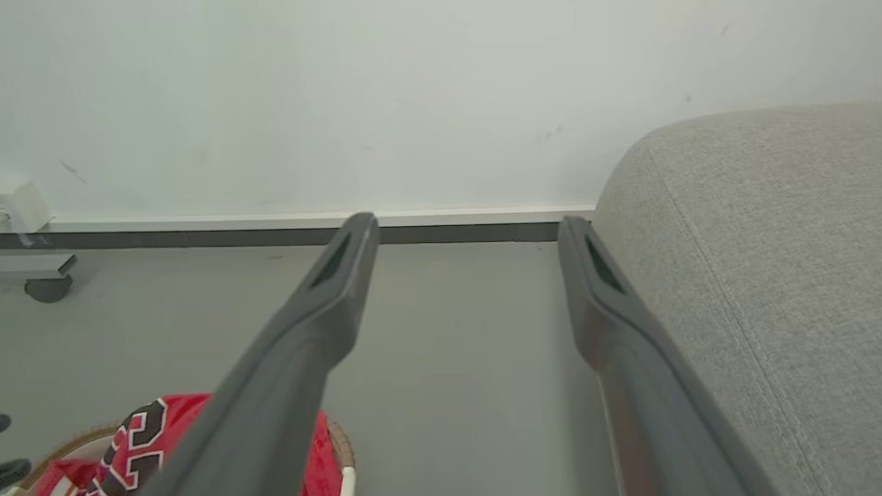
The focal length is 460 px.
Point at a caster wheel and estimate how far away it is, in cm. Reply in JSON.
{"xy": [49, 285], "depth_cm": 75.8}
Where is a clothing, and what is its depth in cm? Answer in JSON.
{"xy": [148, 433], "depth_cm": 39.1}
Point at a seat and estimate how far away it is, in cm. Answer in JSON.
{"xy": [857, 276], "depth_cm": 22.8}
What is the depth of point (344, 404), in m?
0.581
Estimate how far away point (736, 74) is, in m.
0.619
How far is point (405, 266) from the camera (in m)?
0.788
